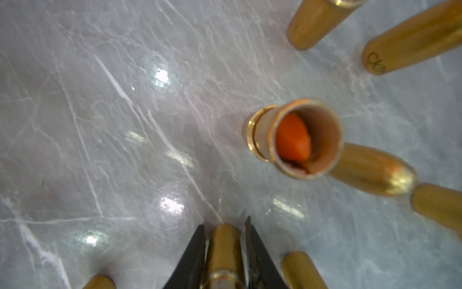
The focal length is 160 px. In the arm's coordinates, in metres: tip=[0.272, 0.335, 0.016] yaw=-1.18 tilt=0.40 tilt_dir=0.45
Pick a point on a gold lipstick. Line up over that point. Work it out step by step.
Gold lipstick: pixel (223, 250)
Going straight down, the gripper lands at: (227, 233)
Offset right in the image ≈ -0.002 m
Offset up in the image ≈ 0.004 m
Image right, in the arm's axes = (cos(yaw), sin(yaw)) = (cos(-1.18), sin(-1.18)) = (0.381, -0.925)
Image up, in the arm's axes = (-sin(yaw), cos(yaw)) = (0.925, 0.381)
Move = offset right × image right + offset up × image up = -0.002 × (0.381, -0.925) + 0.004 × (0.925, 0.381) = (0.003, 0.003) m
Target = tip + move = (0.272, 0.335) + (0.003, 0.003) = (0.275, 0.338) m
Length of the move = √(0.003² + 0.003²) = 0.004 m
Lined up before moving (within 0.02 m)? 0.004 < 0.02, so yes
